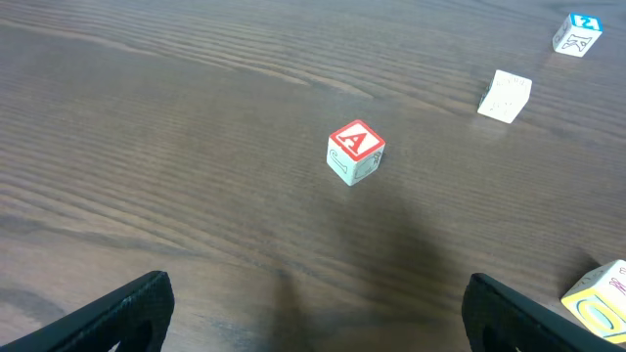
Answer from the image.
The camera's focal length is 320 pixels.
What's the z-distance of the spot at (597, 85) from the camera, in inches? About 12.5 inches from the camera.
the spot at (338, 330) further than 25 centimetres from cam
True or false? False.
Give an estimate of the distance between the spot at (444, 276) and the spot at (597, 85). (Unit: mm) ~280 millimetres
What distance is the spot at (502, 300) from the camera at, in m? Somewhere near 0.076 metres.
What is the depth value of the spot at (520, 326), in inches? 2.7 inches or so.
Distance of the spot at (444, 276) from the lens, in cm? I'd estimate 20.2 centimetres.
